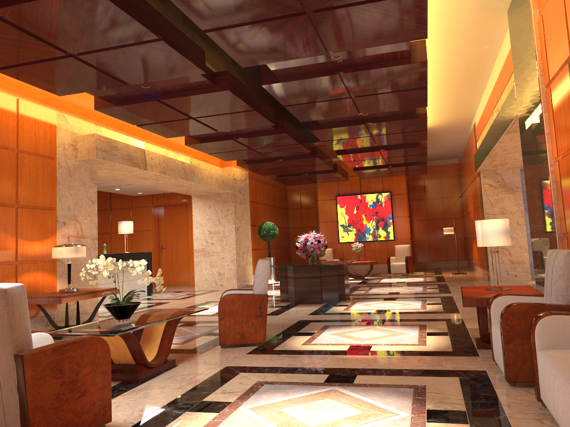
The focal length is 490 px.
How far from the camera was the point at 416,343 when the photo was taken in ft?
17.2

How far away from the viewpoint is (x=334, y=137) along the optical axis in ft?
33.1

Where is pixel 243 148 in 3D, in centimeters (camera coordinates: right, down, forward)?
(-90, -99, 1073)

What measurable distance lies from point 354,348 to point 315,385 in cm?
137

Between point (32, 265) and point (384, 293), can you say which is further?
point (384, 293)

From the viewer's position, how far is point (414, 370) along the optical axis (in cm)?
419

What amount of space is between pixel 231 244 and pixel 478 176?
6.90 m

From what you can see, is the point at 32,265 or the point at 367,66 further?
the point at 32,265

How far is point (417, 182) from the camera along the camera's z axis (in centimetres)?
1946

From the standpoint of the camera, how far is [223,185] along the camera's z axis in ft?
44.2

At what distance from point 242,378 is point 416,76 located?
14.8 ft

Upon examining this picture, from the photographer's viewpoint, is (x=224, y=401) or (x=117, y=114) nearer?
(x=224, y=401)

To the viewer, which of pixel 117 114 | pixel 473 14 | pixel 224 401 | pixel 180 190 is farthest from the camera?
pixel 180 190

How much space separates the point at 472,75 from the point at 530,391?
725 cm

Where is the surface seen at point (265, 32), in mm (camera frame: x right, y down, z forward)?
(-202, -1648, 5034)

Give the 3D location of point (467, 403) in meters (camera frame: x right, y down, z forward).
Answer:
(1.21, 1.39, 3.26)

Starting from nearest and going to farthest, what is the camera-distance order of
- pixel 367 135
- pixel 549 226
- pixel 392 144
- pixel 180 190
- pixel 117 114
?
pixel 549 226, pixel 117 114, pixel 367 135, pixel 392 144, pixel 180 190

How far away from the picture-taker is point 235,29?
16.2ft

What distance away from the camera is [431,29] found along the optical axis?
729cm

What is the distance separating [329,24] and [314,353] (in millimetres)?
3324

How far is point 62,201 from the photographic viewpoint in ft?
26.0

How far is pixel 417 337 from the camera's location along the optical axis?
18.4 ft

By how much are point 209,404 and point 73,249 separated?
4.23 meters
